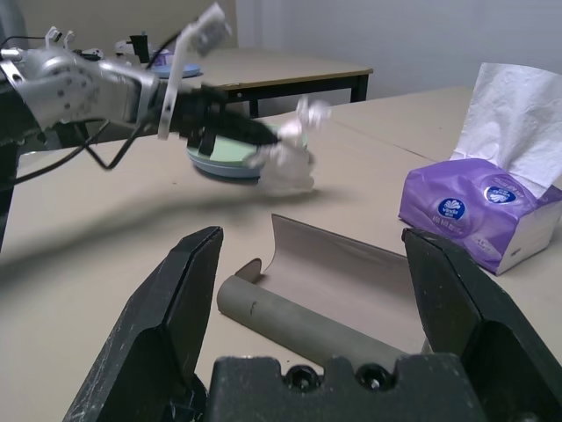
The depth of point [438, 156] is 0.573 metres.
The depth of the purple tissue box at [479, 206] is 0.314 metres.
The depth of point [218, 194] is 0.450 metres.
